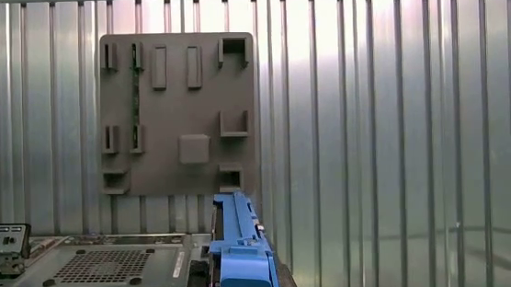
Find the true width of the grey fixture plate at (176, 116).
21.0 cm
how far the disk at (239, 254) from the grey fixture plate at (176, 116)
36.3 cm
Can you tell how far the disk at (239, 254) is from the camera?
13.2 cm
